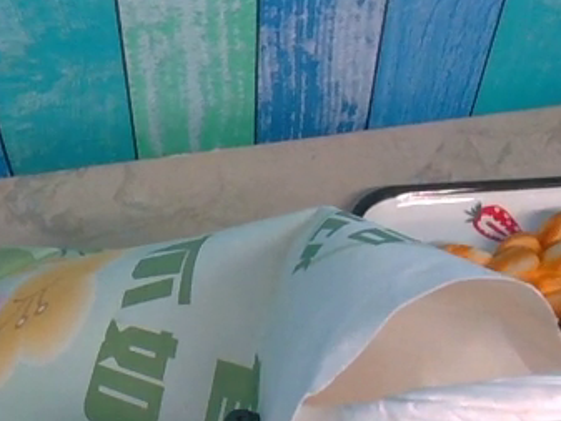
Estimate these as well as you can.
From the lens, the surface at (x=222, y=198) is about 18.1 inches away.
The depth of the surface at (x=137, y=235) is 17.0 inches.
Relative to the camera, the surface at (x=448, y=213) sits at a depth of 17.8 inches.
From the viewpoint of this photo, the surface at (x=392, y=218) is 17.5 inches away.
